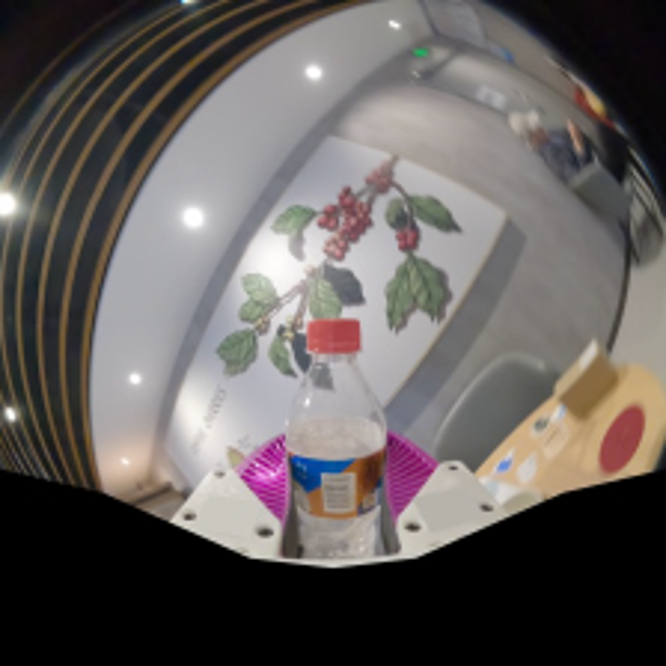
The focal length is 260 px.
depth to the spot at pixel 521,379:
31 in
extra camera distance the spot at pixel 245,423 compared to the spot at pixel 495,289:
17 in
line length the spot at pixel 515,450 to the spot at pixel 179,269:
75 in
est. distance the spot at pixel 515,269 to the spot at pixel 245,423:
71 in
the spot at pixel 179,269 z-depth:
59 in
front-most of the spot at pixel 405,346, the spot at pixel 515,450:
The spot at pixel 515,450
